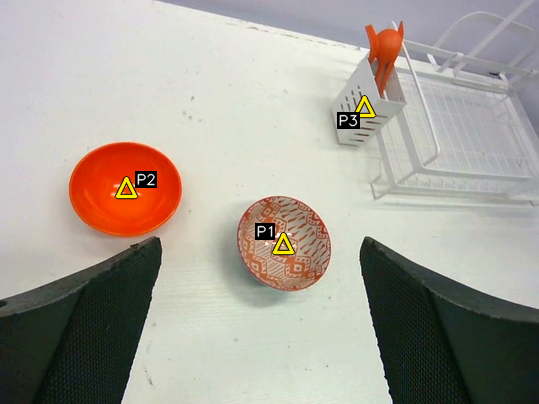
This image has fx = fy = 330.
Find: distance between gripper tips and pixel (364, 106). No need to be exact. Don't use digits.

Four hundred five millimetres

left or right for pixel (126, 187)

Left

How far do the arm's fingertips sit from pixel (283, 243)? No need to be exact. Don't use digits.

Two hundred eighty-seven millimetres

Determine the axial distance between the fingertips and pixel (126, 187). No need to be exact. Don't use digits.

One hundred eighty-nine millimetres

